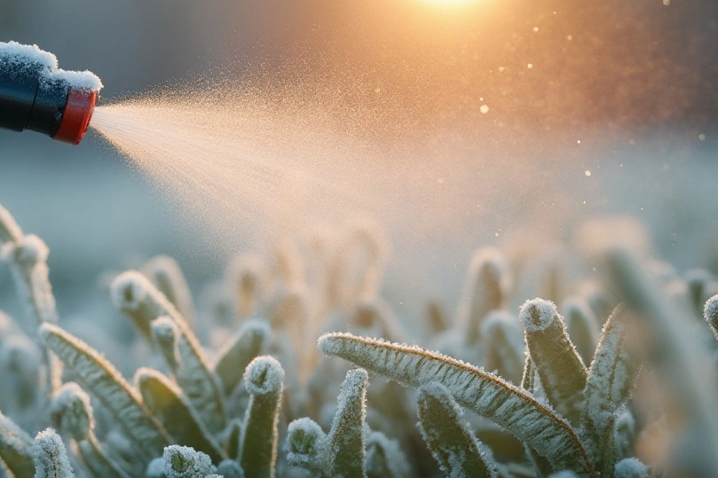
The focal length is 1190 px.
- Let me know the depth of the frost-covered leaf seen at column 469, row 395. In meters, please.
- The camera is 0.526 m from the frost-covered leaf seen at column 469, row 395.
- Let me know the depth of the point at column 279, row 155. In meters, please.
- The camera is 0.724 m from the point at column 279, row 155.
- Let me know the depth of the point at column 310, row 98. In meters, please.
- The camera is 0.715 m from the point at column 310, row 98.
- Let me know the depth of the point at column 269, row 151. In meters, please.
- The camera is 0.716 m from the point at column 269, row 151.
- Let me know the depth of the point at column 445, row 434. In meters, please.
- The camera is 0.547 m from the point at column 445, row 434.
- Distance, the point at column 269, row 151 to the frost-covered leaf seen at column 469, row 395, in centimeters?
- Straight line: 24.3 cm.
